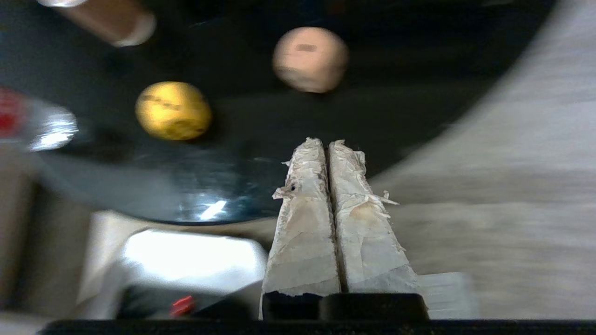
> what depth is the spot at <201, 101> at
0.366 m
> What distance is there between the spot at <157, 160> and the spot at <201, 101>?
0.091 m
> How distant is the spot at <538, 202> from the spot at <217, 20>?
0.652 m
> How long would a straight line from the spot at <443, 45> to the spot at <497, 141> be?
0.318 m
